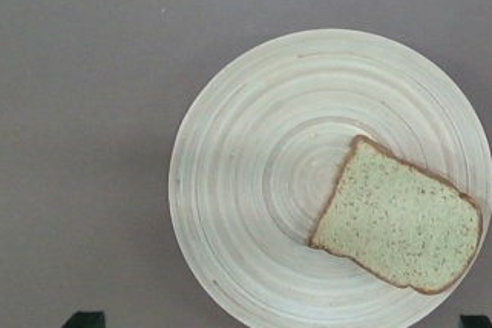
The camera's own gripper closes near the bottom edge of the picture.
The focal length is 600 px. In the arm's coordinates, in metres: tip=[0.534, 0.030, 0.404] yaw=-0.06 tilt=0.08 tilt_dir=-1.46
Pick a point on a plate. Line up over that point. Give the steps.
Plate: at (239, 187)
Going straight down, the gripper lands at: (305, 99)
Error right in the image: about -0.064 m
Error up in the image: about -0.084 m
Image right, in the arm's axes = (cos(yaw), sin(yaw)) = (cos(-0.06), sin(-0.06)) = (0.998, -0.060)
Image up, in the arm's axes = (-sin(yaw), cos(yaw)) = (0.060, 0.998)
Move = error right * image right + error up * image up = -0.064 * (0.998, -0.060) + (-0.084) * (0.060, 0.998) = (-0.069, -0.080) m
Goal = tip + move = (0.534, 0.030) + (-0.069, -0.080) = (0.465, -0.050) m
Distance to move = sqrt((-0.069)^2 + (-0.080)^2) = 0.106 m
Lined up before the move (within 0.02 m)? 0.106 >= 0.02, so no
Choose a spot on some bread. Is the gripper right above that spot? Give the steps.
Bread: at (397, 233)
Going straight down, the gripper lands at: (305, 99)
Error right in the image: about 0.083 m
Error up in the image: about -0.123 m
Image right, in the arm's axes = (cos(yaw), sin(yaw)) = (cos(-0.06), sin(-0.06)) = (0.998, -0.060)
Image up, in the arm's axes = (-sin(yaw), cos(yaw)) = (0.060, 0.998)
Move = error right * image right + error up * image up = 0.083 * (0.998, -0.060) + (-0.123) * (0.060, 0.998) = (0.075, -0.128) m
Goal = tip + move = (0.534, 0.030) + (0.075, -0.128) = (0.609, -0.098) m
Distance to move = sqrt(0.075^2 + (-0.128)^2) = 0.148 m
Lined up (within 0.02 m)? 0.148 >= 0.02, so no
